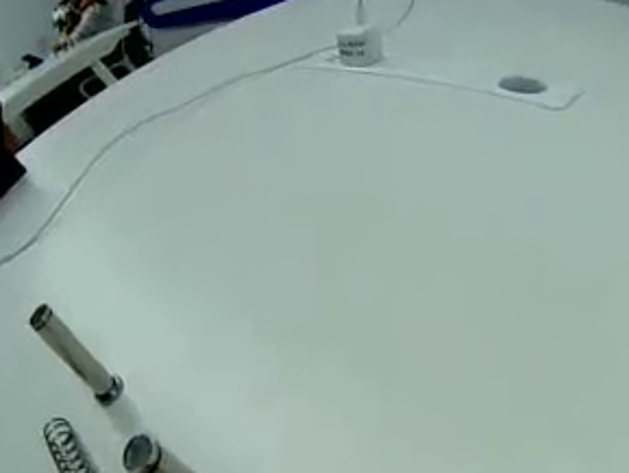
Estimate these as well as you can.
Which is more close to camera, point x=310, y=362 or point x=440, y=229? point x=310, y=362
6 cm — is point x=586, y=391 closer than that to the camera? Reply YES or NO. NO
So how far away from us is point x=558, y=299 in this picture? roughly 17.5 cm
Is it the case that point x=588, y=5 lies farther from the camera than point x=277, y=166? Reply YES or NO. YES
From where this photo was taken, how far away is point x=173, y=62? roughly 72.2 cm
